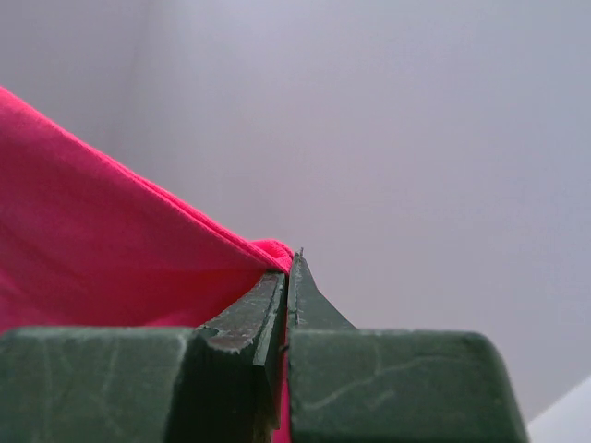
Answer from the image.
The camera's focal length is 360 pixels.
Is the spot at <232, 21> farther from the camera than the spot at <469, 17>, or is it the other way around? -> The spot at <232, 21>.
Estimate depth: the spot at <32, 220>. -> 135mm or so.
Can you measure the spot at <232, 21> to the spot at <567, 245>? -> Around 762mm.
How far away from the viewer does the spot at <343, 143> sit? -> Close to 707mm.
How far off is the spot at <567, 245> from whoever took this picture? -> About 561mm from the camera.
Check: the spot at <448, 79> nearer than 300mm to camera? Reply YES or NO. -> NO
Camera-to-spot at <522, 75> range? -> Roughly 541mm.
